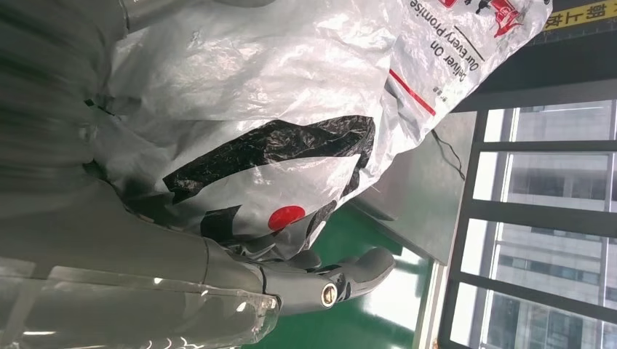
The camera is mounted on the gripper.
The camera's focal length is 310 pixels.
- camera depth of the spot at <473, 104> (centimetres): 37
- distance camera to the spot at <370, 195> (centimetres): 35
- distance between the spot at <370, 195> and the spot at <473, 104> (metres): 0.17
